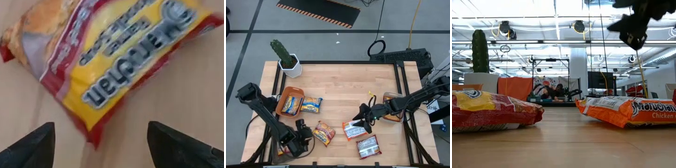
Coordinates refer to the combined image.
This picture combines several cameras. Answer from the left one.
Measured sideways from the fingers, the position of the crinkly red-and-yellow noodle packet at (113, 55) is 1.0 cm to the right.
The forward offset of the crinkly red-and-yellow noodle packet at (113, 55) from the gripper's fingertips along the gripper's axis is 4.3 cm.
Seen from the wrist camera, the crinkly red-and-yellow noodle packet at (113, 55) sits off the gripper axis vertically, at 3.4 cm up.
